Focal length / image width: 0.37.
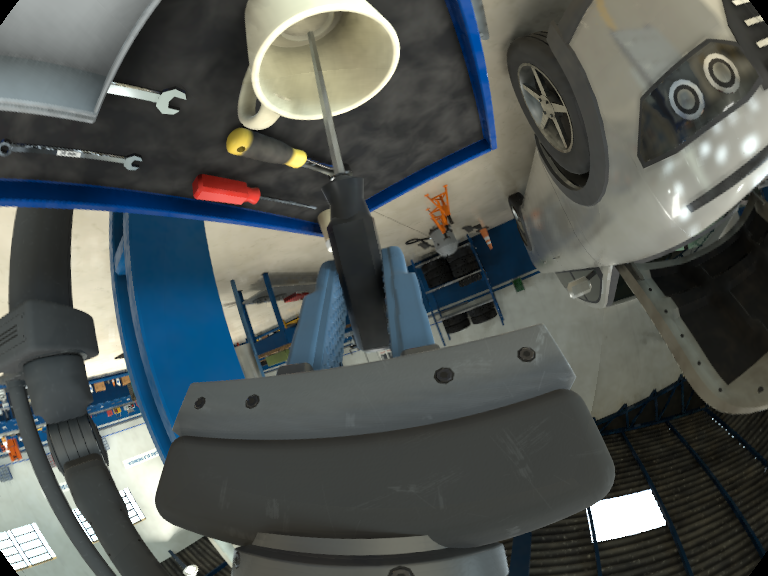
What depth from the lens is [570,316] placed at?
5220 millimetres

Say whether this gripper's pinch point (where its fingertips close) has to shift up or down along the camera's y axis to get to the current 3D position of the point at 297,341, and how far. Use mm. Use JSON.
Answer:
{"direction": "down", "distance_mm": 31}

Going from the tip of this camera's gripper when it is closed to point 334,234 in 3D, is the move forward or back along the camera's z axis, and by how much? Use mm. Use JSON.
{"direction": "back", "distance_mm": 23}

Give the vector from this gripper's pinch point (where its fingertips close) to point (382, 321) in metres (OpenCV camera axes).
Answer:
(0.010, 0.028, -0.014)

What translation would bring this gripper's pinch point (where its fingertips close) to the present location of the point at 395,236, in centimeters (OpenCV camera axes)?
(16.6, -68.4, 358.1)

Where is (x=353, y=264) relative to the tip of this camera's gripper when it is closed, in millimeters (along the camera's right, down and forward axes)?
(-4, -1, -20)

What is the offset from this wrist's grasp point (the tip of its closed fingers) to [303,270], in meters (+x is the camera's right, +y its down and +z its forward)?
(-1.057, -0.221, 3.458)

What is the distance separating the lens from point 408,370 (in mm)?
65

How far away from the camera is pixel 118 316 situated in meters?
0.665

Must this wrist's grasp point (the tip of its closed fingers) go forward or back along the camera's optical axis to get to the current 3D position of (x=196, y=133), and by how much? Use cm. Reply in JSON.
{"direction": "forward", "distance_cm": 4.2}

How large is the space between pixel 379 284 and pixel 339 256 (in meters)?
0.024

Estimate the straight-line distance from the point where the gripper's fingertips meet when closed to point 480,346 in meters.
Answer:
0.098

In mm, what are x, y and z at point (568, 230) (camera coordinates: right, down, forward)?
(1223, -381, 1554)

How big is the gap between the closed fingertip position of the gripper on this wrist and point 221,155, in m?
0.228

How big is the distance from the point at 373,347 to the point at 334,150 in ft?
0.341

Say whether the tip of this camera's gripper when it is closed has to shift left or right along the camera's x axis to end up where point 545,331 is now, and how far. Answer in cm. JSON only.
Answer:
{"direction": "right", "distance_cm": 5.3}

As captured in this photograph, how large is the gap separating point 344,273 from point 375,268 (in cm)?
1.5

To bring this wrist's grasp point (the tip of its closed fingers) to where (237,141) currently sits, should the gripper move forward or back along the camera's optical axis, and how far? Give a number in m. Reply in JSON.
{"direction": "forward", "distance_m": 0.061}

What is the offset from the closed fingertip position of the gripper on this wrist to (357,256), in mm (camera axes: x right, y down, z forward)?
(-2, -4, -21)

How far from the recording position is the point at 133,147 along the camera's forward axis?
0.161m
